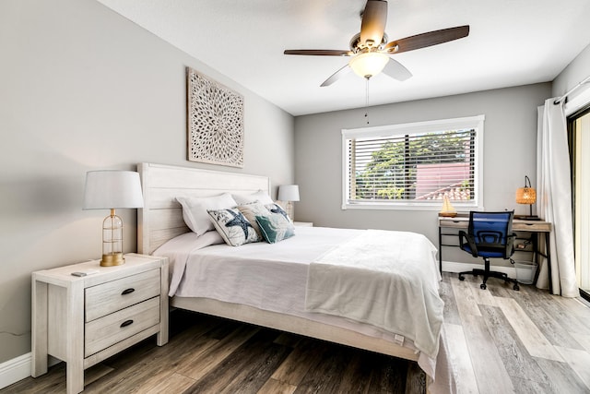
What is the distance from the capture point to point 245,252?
2.12 meters

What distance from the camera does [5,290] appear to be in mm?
1624

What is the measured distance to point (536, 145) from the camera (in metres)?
3.62

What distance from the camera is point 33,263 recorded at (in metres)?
1.74

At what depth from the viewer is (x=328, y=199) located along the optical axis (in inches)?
190

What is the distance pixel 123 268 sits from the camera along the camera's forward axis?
1.80m

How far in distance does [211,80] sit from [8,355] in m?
2.75

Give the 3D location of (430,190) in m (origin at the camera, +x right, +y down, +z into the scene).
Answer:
(2.04, -0.10, 4.21)

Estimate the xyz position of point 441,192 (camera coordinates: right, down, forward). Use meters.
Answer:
(2.16, -0.07, 4.16)

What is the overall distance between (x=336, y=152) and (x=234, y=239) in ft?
9.55

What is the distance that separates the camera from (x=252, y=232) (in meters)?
2.53

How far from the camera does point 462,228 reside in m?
3.81

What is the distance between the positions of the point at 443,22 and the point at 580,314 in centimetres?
289

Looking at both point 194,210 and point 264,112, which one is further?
point 264,112

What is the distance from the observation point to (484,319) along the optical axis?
2.47 metres

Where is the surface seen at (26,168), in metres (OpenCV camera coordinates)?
(-1.64, -0.17, 1.71)

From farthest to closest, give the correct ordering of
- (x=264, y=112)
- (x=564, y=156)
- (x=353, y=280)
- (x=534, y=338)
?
(x=264, y=112)
(x=564, y=156)
(x=534, y=338)
(x=353, y=280)

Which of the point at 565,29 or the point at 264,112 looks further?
the point at 264,112

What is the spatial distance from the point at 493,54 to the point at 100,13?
356 cm

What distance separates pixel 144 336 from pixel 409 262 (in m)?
1.83

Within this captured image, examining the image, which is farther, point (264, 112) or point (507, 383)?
point (264, 112)

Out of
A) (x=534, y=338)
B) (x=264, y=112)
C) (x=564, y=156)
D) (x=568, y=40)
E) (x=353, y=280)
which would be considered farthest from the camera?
(x=264, y=112)

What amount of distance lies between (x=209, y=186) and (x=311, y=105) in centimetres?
232
